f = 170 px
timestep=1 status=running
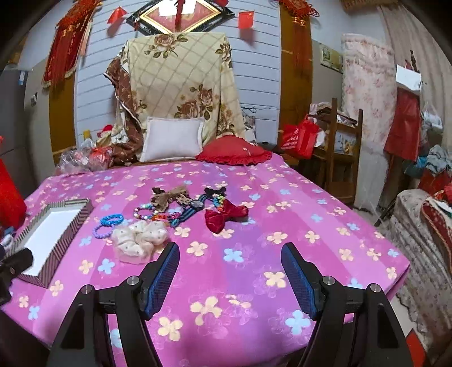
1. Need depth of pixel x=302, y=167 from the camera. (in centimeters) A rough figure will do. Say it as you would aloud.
one hundred twenty-six centimetres
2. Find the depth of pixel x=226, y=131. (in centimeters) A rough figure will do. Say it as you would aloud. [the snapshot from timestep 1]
one hundred seventeen centimetres
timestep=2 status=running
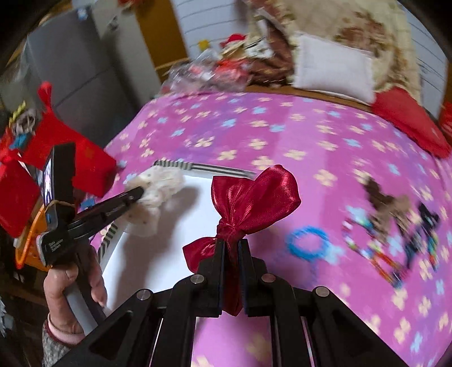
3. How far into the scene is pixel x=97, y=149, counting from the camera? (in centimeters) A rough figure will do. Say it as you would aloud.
thirty-three centimetres
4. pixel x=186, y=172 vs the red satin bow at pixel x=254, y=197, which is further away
pixel x=186, y=172
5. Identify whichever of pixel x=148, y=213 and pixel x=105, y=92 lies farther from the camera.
pixel x=105, y=92
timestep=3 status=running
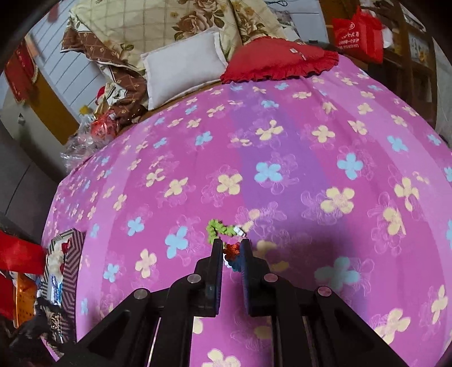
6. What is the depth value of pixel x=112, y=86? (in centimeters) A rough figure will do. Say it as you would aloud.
sixty-five centimetres
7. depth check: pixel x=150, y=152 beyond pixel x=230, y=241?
yes
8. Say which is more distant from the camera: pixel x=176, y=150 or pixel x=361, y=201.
pixel x=176, y=150
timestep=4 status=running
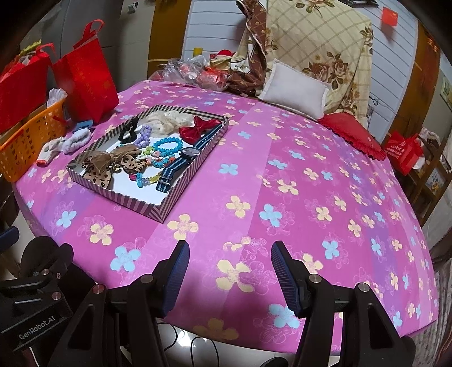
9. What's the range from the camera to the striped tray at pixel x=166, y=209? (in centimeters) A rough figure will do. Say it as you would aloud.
twenty-two centimetres
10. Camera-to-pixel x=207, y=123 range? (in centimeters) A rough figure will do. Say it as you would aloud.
thirty-nine centimetres
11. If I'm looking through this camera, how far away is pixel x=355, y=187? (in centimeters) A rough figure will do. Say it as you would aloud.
thirty-eight centimetres
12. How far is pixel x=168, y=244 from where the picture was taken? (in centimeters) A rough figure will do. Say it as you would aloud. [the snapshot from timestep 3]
twenty-one centimetres
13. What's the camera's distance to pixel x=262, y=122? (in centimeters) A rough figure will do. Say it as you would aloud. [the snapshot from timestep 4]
fifty-three centimetres
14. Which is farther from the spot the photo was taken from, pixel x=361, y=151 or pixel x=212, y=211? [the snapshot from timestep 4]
pixel x=361, y=151
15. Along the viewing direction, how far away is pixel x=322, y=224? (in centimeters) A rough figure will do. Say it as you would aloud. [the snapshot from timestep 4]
twenty-seven centimetres
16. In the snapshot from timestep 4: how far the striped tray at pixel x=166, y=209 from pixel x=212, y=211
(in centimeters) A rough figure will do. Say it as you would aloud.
seven centimetres
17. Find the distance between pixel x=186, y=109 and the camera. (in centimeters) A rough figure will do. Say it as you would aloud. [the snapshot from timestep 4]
forty-two centimetres
